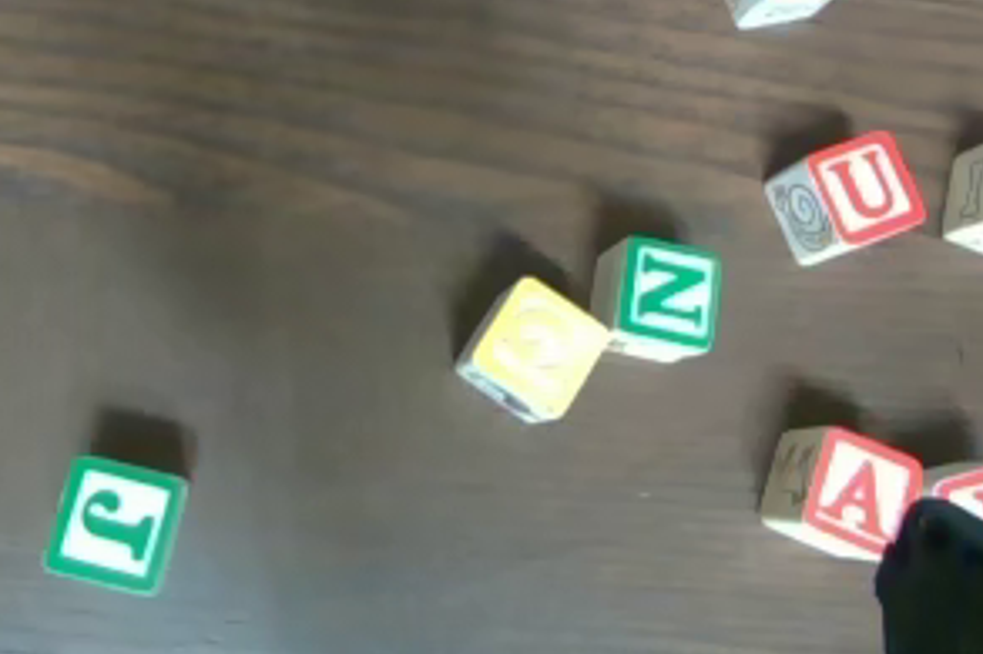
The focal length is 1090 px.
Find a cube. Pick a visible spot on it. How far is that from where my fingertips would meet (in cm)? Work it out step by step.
Where the fingertips would meet: at (356, 566), depth ≈ 9.5 cm
Cube: at (840, 487), depth ≈ 30.4 cm
Forward = object depth - fingertip depth = 30.4 - 9.5 = 20.9 cm
Right of the fingertips ≈ 13.4 cm
Down from the fingertips ≈ 5.2 cm
Total distance = √(forward² + right² + down²) = √(20.9² + 13.4² + 5.2²) = 25.4 cm
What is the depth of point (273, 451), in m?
0.32
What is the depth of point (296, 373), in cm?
32.8
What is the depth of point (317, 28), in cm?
35.9
